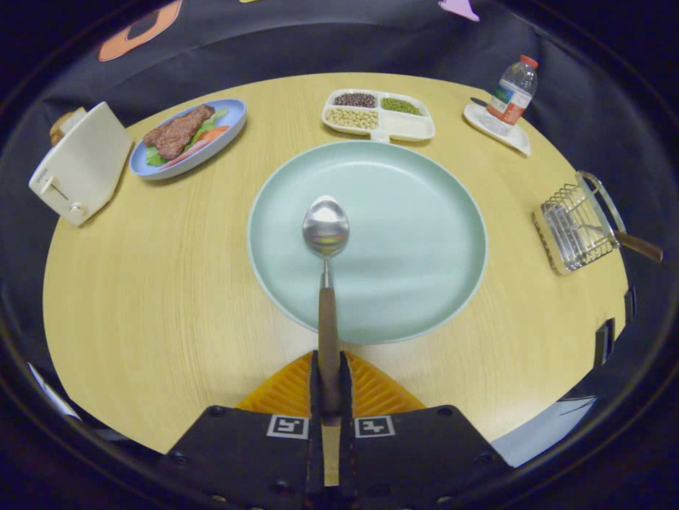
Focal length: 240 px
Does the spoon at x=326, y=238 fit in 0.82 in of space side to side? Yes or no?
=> No
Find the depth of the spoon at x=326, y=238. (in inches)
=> 7.7
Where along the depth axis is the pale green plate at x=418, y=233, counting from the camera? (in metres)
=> 0.210
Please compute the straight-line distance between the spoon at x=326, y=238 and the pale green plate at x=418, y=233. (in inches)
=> 3.4
